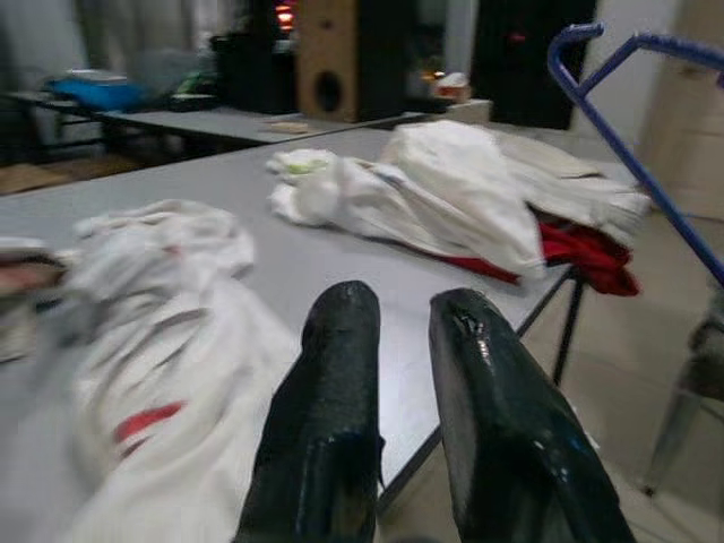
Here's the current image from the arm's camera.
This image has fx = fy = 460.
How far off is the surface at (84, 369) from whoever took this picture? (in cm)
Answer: About 29.8 cm from the camera.
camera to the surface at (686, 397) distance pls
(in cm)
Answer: Depth: 98.4 cm.
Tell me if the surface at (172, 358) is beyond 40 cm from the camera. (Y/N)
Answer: N
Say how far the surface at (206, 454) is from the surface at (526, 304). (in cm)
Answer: approx 30.6 cm
